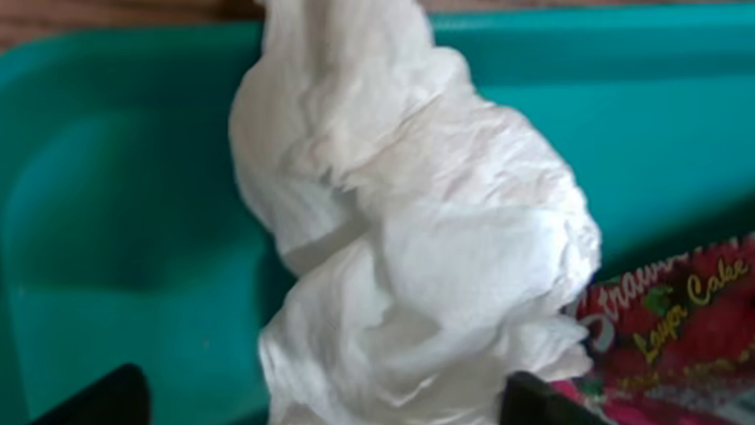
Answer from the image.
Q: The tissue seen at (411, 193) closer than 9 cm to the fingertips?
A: Yes
